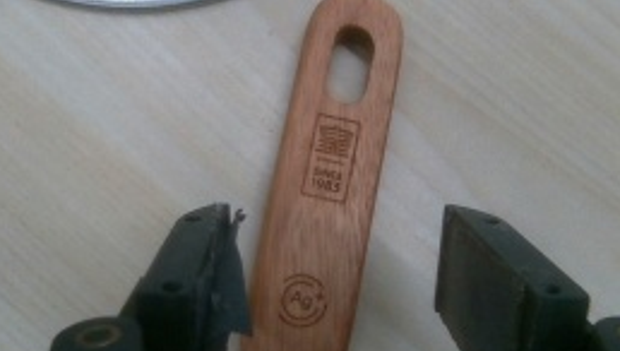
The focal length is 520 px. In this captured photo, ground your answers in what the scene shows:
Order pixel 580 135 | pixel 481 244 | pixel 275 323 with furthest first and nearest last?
pixel 580 135, pixel 275 323, pixel 481 244

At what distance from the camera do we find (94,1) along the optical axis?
0.133m

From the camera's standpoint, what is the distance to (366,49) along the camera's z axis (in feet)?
0.455

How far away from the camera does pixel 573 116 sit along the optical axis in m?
0.142

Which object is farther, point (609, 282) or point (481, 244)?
point (609, 282)

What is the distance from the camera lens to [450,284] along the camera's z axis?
96 mm

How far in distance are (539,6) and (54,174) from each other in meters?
0.135

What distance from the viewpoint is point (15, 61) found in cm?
13.1

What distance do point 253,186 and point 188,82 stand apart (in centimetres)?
3.1

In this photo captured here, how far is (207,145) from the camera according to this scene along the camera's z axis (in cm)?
13.1

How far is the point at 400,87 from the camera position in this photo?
13.9cm

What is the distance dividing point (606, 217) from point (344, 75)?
7.7 centimetres

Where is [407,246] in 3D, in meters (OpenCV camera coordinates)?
(0.024, 0.018, 0.131)

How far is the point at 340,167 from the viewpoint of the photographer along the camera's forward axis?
13.0cm

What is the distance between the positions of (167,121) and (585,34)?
11.4cm

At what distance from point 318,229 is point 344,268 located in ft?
0.037

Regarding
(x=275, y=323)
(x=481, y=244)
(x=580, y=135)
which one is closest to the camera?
(x=481, y=244)

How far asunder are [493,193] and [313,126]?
4.9cm

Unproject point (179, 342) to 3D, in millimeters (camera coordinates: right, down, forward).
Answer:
(-17, 22, 67)

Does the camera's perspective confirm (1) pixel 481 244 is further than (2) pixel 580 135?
No

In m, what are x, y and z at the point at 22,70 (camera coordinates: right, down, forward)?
(-0.073, -0.026, 0.130)

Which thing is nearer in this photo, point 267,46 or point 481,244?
point 481,244

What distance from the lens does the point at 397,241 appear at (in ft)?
0.428
